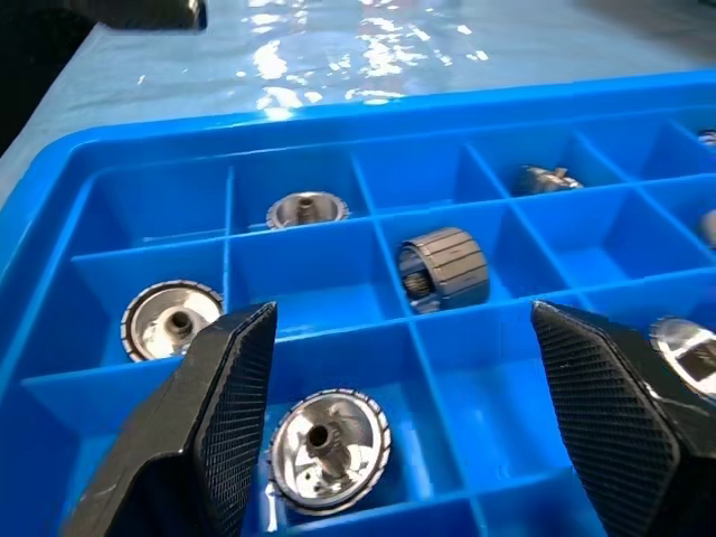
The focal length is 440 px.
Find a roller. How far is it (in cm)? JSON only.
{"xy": [329, 446], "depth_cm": 11.9}
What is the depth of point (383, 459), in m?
0.119
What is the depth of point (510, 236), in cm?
17.1
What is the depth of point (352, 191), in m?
0.196
